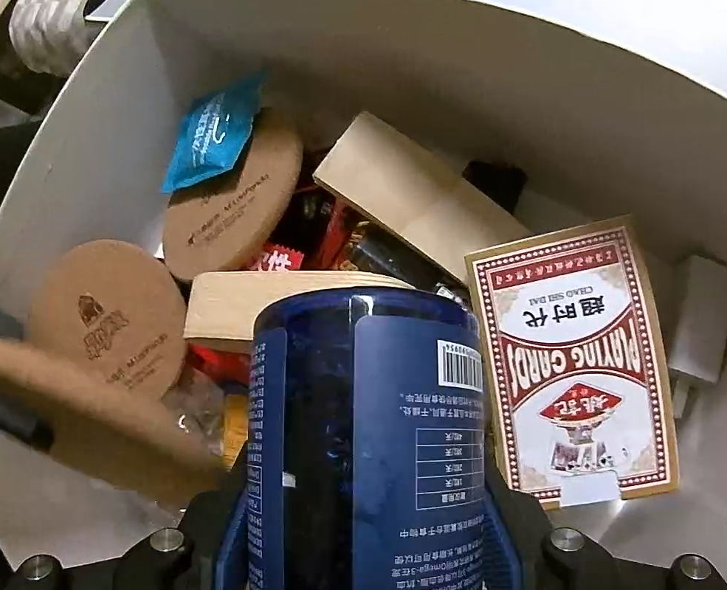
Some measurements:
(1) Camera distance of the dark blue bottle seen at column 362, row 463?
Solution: The camera sees the dark blue bottle seen at column 362, row 463 at a depth of 6.9 cm.
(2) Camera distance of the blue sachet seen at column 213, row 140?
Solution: The camera sees the blue sachet seen at column 213, row 140 at a depth of 20.7 cm.
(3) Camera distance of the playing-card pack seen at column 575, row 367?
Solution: The camera sees the playing-card pack seen at column 575, row 367 at a depth of 12.5 cm.
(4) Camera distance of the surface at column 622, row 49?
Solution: The camera sees the surface at column 622, row 49 at a depth of 8.6 cm.
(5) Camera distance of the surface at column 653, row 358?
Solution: The camera sees the surface at column 653, row 358 at a depth of 11.5 cm.
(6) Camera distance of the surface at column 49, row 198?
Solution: The camera sees the surface at column 49, row 198 at a depth of 19.3 cm.
